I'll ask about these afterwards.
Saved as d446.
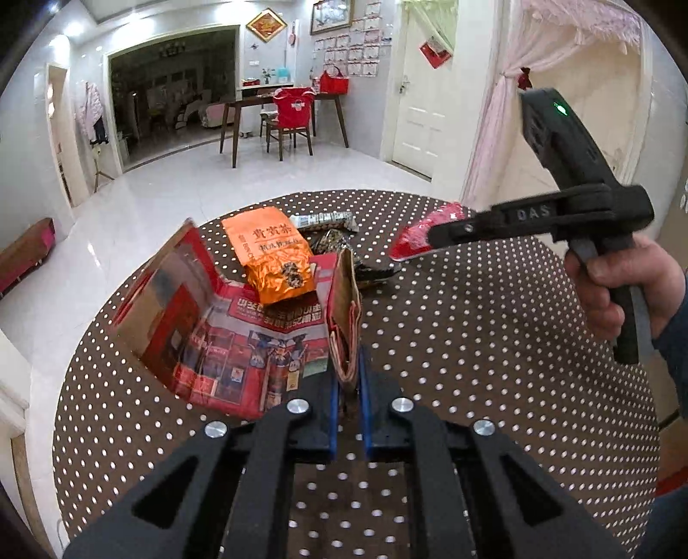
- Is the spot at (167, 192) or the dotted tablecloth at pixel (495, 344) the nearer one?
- I'd say the dotted tablecloth at pixel (495, 344).
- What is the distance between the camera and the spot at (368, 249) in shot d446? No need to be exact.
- 23 cm or so.
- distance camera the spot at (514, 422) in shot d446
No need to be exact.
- That's 12 cm.
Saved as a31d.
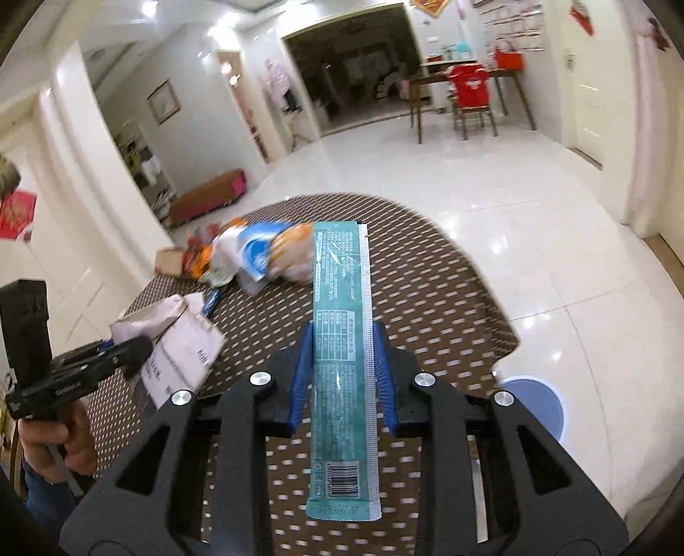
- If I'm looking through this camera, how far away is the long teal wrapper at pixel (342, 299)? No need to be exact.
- About 12 cm from the camera.
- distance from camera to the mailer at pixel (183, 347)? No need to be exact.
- Looks like 16 cm.
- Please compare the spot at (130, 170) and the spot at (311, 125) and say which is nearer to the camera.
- the spot at (130, 170)
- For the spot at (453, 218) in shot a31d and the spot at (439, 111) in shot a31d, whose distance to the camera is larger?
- The spot at (439, 111) in shot a31d is farther.
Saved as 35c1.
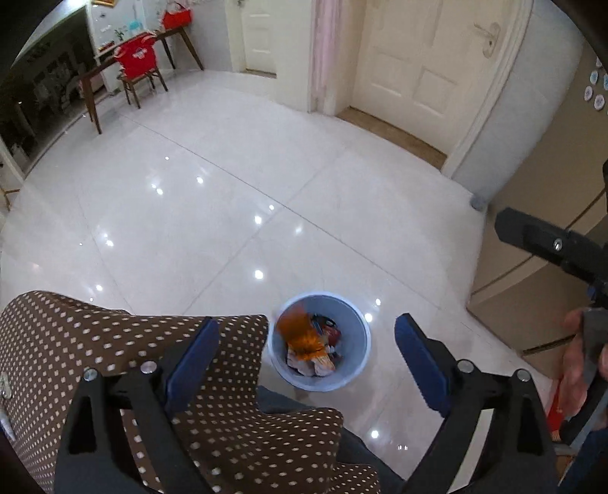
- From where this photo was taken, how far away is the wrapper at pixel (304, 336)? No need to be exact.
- Roughly 67 cm.
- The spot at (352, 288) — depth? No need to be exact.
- 87 cm or so.
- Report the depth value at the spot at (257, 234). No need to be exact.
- 95 cm, roughly.
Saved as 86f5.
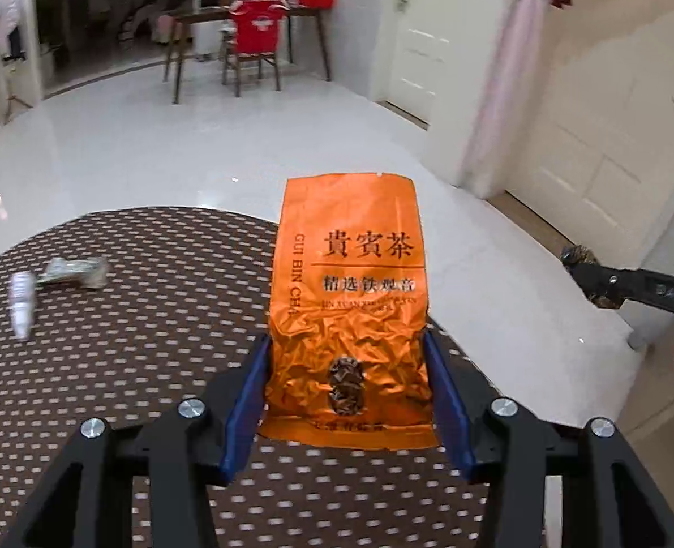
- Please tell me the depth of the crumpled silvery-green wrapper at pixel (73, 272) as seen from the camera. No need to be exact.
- Roughly 23 cm.
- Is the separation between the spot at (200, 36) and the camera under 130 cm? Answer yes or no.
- No
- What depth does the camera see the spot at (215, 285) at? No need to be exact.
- About 25 cm.
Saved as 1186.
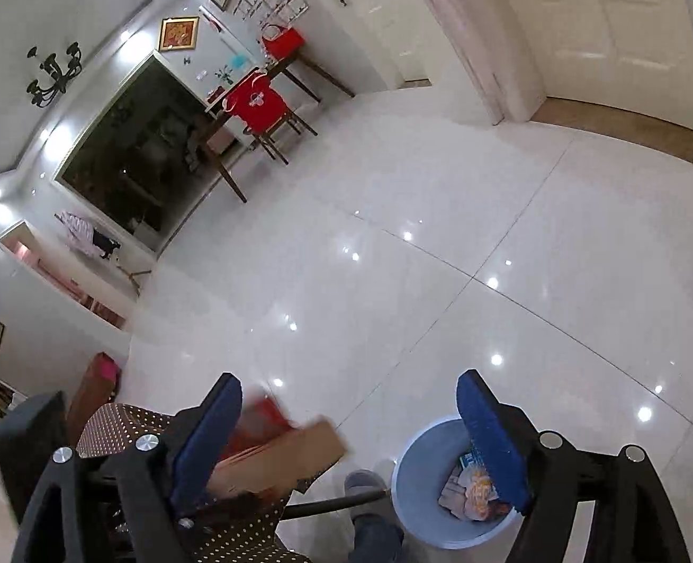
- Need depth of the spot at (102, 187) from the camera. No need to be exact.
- That's 362 cm.
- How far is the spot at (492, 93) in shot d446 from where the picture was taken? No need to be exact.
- Depth: 110 cm.
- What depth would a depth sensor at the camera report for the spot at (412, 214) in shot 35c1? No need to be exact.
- Somewhere near 106 cm.
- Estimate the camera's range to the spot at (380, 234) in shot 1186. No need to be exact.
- Looks like 137 cm.
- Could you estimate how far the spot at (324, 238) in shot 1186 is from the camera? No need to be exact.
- The depth is 160 cm.
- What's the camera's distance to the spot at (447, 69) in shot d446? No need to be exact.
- It's roughly 158 cm from the lens.
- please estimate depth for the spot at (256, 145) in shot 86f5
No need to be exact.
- 187 cm, roughly.
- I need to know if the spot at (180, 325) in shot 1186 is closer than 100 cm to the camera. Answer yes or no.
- No
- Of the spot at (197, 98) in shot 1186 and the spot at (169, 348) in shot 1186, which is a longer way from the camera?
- The spot at (197, 98) in shot 1186 is more distant.
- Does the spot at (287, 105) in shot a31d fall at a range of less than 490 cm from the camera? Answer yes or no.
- Yes
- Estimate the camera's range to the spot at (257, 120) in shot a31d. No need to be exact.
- About 352 cm from the camera.
